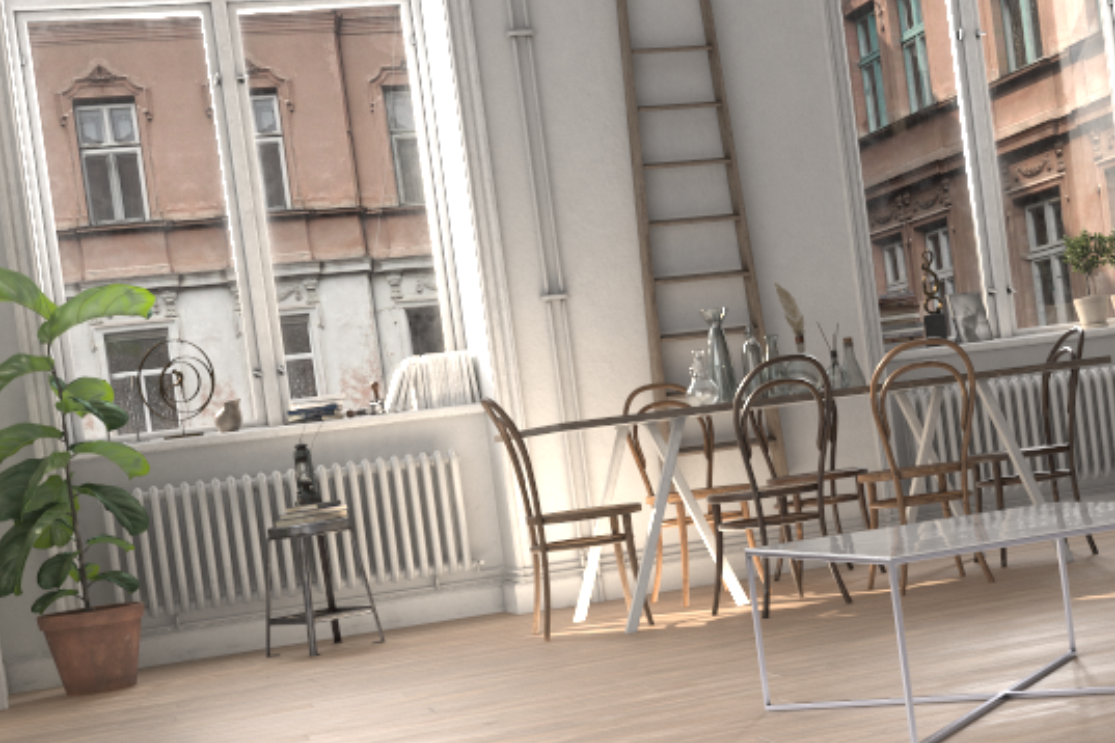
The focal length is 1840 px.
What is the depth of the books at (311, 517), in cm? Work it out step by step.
Edge pixels: (274, 521), (347, 513)
Physical size ≈ 30.2 cm
Size in the image = √((347 - 274)² + (521 - 513)²) = 73 px
Depth = focal length × physical size / size in the image = 1840 × 30.2 / 73 = 761.2 cm
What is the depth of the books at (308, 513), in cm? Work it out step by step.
Edge pixels: (280, 515), (348, 510)
Physical size ≈ 27.8 cm
Size in the image = √((348 - 280)² + (515 - 510)²) = 68 px
Depth = focal length × physical size / size in the image = 1840 × 27.8 / 68 = 752.2 cm
